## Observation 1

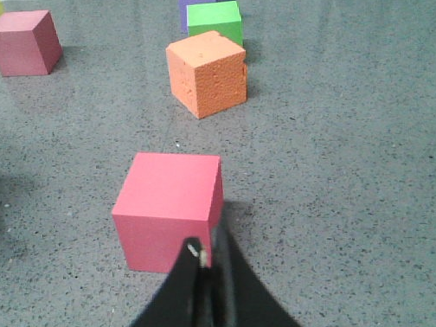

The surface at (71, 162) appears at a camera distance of 40 centimetres.
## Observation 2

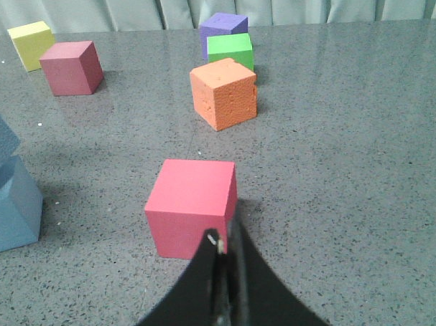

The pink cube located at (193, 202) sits 27 centimetres from the camera.
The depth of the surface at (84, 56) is 52 centimetres.
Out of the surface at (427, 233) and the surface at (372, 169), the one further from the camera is the surface at (372, 169).
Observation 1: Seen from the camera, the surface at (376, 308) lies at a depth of 28 centimetres.
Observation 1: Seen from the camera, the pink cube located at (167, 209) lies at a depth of 27 centimetres.
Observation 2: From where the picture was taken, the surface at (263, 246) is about 31 centimetres away.
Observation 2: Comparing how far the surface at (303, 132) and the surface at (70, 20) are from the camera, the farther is the surface at (70, 20).
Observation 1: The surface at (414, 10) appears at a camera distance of 61 centimetres.
